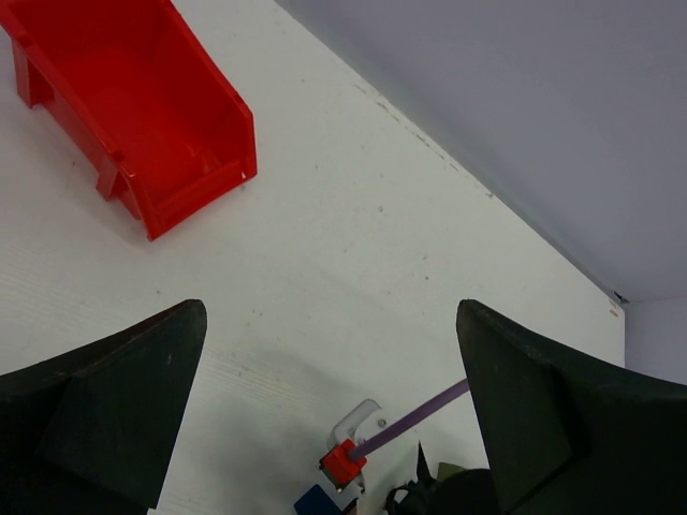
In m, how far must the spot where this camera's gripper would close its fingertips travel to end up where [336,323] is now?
0.303

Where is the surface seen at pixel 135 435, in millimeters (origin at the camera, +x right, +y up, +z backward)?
(-53, -43, -102)

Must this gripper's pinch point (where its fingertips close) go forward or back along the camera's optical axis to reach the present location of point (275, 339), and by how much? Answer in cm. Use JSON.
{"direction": "forward", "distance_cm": 25.5}

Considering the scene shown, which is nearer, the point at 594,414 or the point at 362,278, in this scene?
the point at 594,414

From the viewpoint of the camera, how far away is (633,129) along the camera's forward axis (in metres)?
0.548

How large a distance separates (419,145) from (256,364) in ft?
1.245

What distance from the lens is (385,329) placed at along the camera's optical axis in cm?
48.5

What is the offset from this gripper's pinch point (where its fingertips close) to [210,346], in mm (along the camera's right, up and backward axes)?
(-114, -50, -218)

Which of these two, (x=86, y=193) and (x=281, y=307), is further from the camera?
(x=281, y=307)

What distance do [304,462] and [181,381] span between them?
30.5 centimetres

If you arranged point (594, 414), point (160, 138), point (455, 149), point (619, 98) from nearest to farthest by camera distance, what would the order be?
point (594, 414) < point (160, 138) < point (619, 98) < point (455, 149)

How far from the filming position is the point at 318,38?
1.737ft

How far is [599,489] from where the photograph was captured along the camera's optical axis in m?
0.070

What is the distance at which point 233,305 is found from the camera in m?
0.386

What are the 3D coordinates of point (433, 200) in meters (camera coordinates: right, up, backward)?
(0.115, 0.085, -0.584)

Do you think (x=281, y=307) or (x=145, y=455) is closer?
(x=145, y=455)

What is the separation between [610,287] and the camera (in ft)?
2.794

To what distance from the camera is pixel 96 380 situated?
0.086m

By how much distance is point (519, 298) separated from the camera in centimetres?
65.2

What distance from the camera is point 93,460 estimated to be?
85 mm

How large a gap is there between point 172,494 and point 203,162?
286 millimetres

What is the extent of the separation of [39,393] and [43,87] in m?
0.330

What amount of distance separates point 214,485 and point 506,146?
0.573 m

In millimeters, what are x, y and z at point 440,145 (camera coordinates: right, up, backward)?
(135, 173, -626)

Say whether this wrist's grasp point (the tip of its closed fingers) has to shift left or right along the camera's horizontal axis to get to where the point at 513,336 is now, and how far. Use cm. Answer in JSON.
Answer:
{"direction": "right", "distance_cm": 4.9}

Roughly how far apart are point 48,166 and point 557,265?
74.3 centimetres

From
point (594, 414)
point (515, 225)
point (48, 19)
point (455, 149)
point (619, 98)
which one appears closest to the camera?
point (594, 414)
